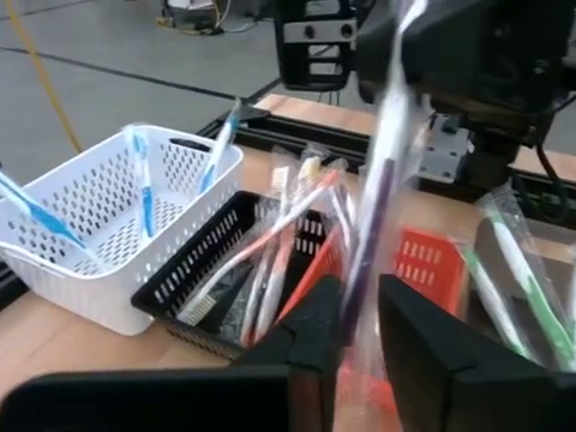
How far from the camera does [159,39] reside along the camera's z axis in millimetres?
3927

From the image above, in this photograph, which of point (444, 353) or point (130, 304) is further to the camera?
point (130, 304)

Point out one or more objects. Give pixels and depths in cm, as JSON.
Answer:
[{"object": "black slotted plastic basket", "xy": [222, 282], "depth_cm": 32.9}, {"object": "held toothbrush", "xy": [381, 180], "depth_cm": 10.1}]

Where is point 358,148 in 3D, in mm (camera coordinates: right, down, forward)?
(98, -94, 532)

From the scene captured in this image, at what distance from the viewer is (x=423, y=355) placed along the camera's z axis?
0.225 feet

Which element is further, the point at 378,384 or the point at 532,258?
the point at 532,258

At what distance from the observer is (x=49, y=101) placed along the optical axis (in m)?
2.86

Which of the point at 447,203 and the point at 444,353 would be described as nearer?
the point at 444,353

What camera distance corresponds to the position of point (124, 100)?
2.85 m

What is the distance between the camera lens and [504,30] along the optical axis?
12.8 cm

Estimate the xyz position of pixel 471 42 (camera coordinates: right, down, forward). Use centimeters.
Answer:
(5.4, -5.1, 11.0)

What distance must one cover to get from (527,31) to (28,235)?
0.39 m

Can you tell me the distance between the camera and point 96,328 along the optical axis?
0.34 metres

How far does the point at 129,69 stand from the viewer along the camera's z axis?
3.30 meters

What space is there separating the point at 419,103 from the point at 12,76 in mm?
3985

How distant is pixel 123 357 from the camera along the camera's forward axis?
1.039 ft

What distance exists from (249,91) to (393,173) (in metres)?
2.94

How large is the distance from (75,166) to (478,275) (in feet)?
1.22
